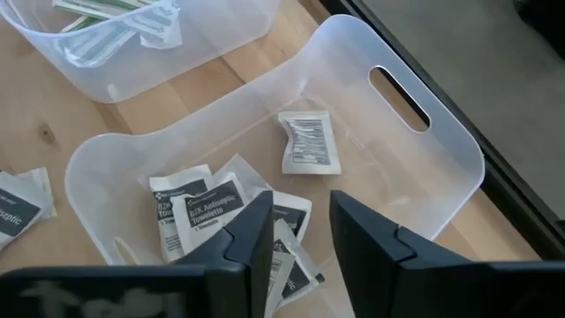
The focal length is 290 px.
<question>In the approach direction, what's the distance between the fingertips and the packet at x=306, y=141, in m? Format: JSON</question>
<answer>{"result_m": 0.126}</answer>
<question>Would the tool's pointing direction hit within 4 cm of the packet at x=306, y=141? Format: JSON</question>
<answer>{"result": true}</answer>
